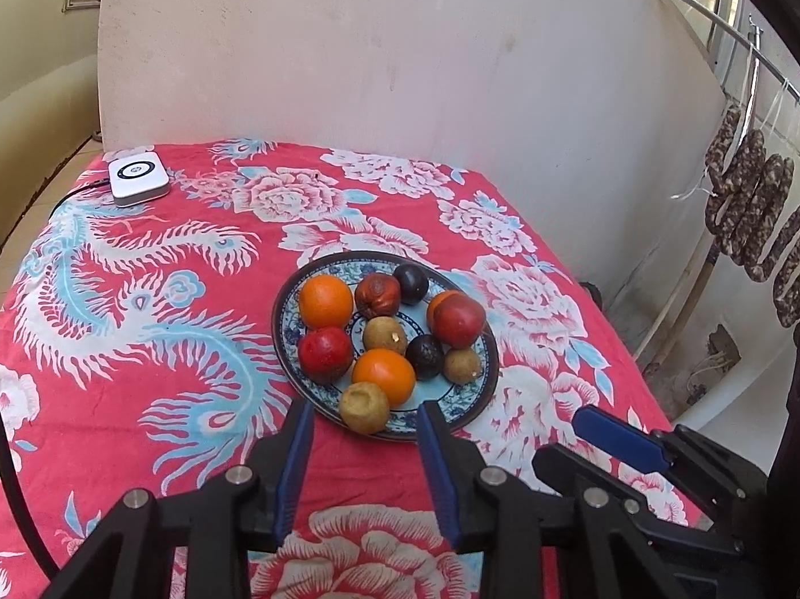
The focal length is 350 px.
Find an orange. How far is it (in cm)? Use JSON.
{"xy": [384, 376], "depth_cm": 17.7}
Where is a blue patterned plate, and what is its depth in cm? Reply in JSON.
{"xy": [281, 328], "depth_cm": 20.2}
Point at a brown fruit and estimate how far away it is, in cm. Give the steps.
Position in the image: (362, 404)
Opposite edges: (339, 415), (387, 402)
Size in pixels = sqrt((387 - 339)**2 + (415 - 402)**2) = 50 px
True size ~ 2.3 cm
Distance from the camera = focal length * true size / size in pixels = 350 * 2.3 / 50 = 16.1 cm
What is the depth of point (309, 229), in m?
0.29
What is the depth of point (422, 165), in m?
0.46
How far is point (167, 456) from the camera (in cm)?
14.7
